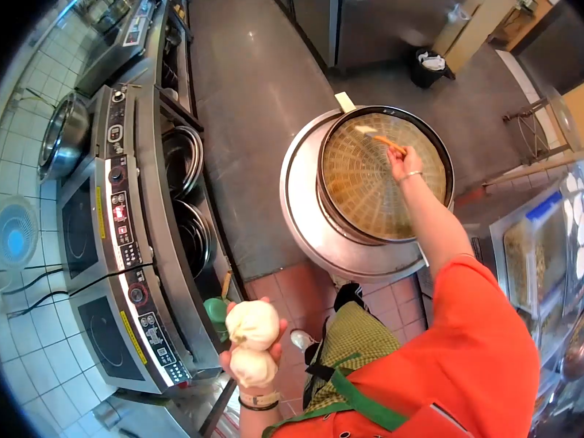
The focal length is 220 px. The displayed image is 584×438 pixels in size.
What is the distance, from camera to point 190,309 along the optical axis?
0.643 meters

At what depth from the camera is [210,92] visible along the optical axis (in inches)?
52.39

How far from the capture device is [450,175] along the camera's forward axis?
549 millimetres

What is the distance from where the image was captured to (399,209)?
586 millimetres

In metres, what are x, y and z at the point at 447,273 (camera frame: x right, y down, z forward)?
(0.209, 0.073, 0.242)

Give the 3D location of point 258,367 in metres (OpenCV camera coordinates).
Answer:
(-0.045, 0.178, 0.225)

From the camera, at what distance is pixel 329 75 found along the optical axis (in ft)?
4.138

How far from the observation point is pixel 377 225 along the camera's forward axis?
0.586 m

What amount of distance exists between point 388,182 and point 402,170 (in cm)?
16.1

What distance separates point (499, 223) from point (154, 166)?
1.064 m

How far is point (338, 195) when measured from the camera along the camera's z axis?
609mm

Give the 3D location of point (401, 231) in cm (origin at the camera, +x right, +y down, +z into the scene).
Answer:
(30.5, 3.4, 57.4)

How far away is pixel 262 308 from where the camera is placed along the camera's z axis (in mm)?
247

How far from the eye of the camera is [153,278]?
0.613 meters

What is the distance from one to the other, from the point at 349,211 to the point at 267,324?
43.6cm
